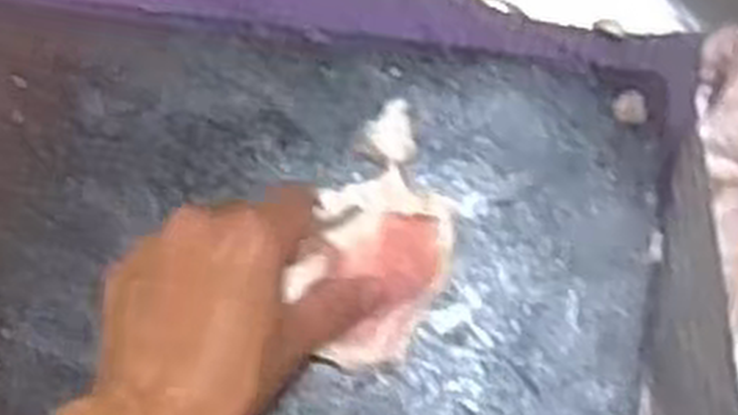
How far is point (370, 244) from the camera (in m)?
0.536
